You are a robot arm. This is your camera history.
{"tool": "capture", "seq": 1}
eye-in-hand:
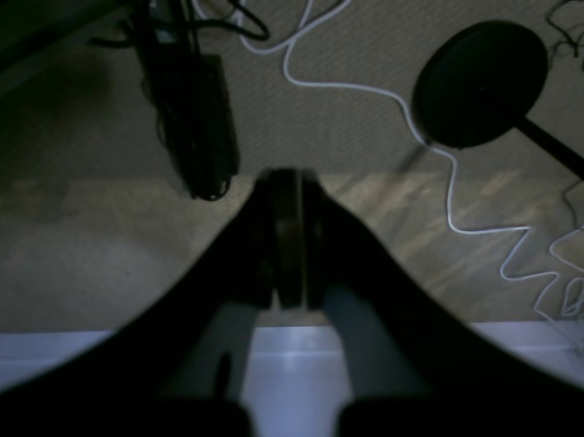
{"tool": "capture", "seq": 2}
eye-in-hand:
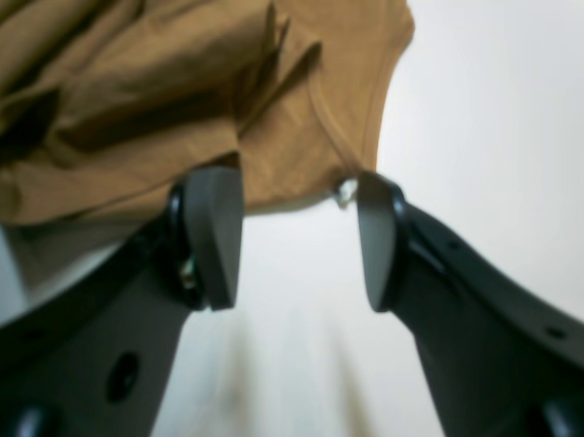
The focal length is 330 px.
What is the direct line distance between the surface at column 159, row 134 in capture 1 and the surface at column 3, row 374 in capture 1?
42.4 in
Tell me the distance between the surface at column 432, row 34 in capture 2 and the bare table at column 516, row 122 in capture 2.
3.3 in
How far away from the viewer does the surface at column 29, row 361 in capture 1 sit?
43.4 in
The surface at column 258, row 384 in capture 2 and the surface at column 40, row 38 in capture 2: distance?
8.4 in
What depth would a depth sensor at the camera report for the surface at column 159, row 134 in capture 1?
25.2 in
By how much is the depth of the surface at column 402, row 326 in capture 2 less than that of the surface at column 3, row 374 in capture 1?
35.6 in
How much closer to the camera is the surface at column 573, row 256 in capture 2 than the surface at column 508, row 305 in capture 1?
34.5 in
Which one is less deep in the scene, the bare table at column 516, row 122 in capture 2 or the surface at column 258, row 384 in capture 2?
The surface at column 258, row 384 in capture 2
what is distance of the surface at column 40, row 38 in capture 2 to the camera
6.6 in
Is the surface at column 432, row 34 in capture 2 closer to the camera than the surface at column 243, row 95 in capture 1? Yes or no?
Yes
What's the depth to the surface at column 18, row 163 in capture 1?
26.2 in
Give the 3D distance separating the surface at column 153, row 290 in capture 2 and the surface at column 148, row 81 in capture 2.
5.2 in
